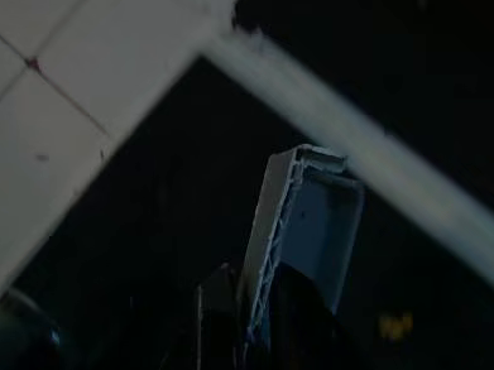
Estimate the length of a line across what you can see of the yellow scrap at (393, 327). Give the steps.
Actual size ≈ 4.3 cm
Endpoints: (378, 327), (412, 327)
Size in the image = 412 - 378 = 34 px
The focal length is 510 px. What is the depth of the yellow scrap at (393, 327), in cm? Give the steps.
Depth = focal length × actual size / size in the image = 510 × 4.3 / 34 = 64.5 cm
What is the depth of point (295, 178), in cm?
9.7
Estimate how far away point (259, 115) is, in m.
0.687
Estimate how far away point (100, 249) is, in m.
0.713
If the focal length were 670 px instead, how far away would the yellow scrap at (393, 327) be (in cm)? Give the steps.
Depth = focal length × actual size / size in the image = 670 × 4.3 / 34 = 84.7 cm
